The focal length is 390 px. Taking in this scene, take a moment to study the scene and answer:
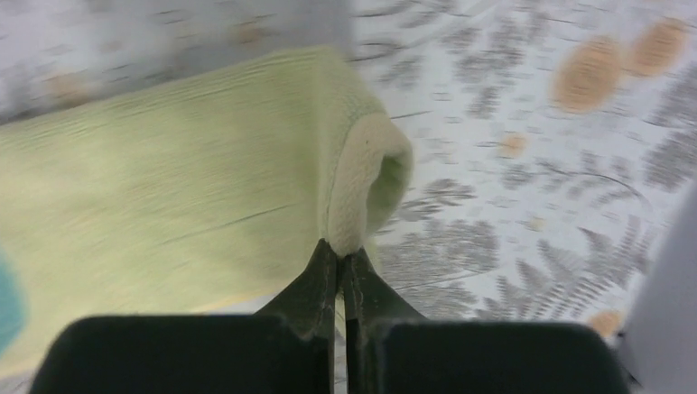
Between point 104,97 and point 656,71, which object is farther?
point 656,71

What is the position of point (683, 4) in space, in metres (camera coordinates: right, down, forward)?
(0.174, -0.100, 0.205)

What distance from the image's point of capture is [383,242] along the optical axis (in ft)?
0.782

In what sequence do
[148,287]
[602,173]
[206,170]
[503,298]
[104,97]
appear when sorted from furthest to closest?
[503,298] > [602,173] > [148,287] > [206,170] > [104,97]

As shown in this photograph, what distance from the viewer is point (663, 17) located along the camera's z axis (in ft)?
0.674

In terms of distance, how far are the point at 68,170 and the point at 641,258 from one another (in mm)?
385

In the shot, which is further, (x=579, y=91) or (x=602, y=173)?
(x=602, y=173)

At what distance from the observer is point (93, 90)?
160 millimetres

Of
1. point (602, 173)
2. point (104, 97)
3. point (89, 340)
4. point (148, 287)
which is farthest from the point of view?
point (602, 173)

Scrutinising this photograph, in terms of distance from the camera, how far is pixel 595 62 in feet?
0.688

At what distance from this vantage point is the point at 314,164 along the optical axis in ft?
0.636

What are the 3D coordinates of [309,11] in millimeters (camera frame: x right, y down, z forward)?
(-17, -79, 165)

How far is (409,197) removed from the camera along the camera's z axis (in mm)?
226

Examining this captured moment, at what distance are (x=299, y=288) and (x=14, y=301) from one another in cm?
18.9

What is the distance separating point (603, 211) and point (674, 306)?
175 mm

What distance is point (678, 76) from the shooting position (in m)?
0.227

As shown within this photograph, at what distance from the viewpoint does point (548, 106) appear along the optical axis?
21.7cm

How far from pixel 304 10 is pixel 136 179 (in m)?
0.108

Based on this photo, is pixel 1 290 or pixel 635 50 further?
pixel 635 50

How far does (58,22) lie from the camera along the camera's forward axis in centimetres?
14.6

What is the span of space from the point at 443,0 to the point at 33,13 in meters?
0.164

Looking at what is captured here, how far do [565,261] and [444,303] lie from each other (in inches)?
3.77

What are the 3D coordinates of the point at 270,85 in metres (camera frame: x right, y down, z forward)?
(-0.035, -0.050, 0.174)
